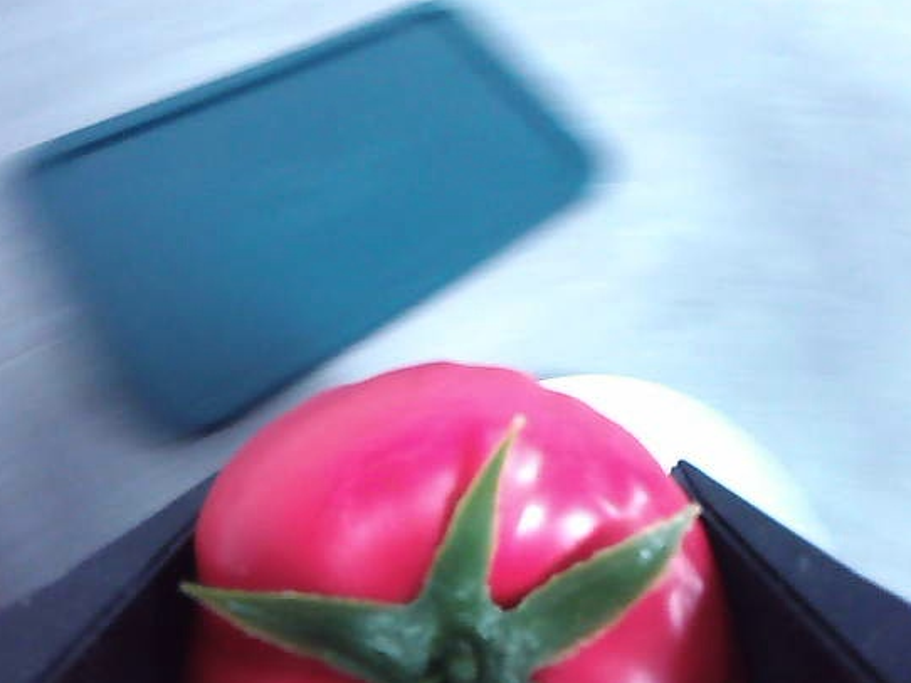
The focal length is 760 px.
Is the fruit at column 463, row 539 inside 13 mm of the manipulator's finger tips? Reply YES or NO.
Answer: NO
